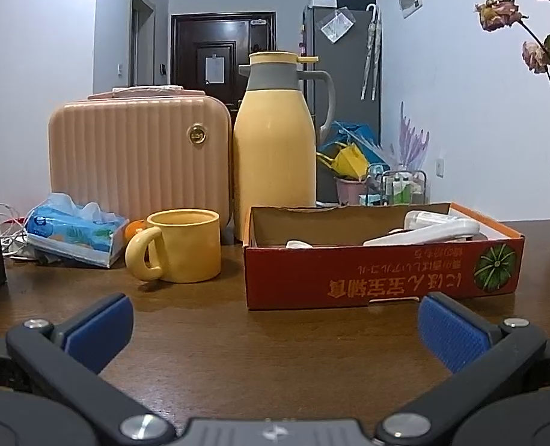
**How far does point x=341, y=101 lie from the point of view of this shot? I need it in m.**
around 3.195 metres

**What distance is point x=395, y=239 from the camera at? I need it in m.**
around 0.518 metres

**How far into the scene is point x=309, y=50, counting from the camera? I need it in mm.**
around 3141 millimetres

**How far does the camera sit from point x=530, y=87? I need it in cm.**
around 122.0 centimetres

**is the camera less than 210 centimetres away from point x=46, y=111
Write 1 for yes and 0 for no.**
0

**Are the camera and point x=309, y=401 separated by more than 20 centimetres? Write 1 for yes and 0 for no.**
1

